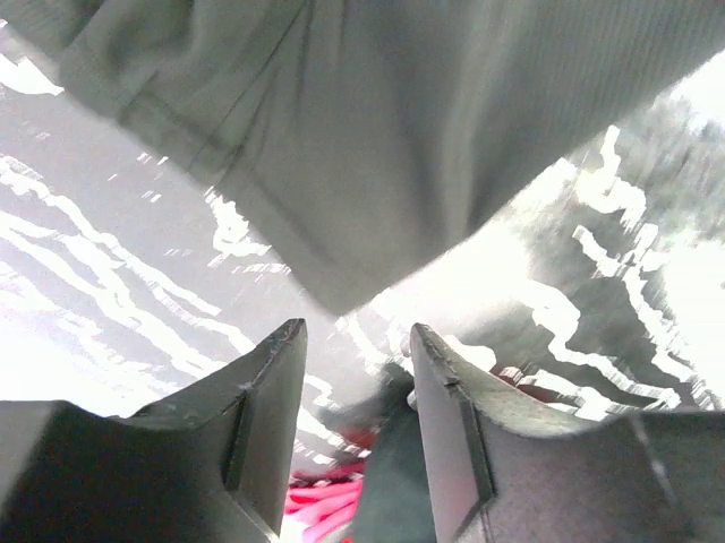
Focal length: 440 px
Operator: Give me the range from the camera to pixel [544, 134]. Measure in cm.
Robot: Roughly 13.8 cm
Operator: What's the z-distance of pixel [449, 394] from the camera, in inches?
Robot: Roughly 3.5 in
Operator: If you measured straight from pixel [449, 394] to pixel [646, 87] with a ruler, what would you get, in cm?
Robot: Roughly 10.5 cm
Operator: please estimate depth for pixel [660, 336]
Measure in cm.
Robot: Roughly 18.3 cm
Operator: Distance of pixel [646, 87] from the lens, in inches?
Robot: Roughly 4.9 in
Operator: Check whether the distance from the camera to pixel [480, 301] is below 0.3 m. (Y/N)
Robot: Y
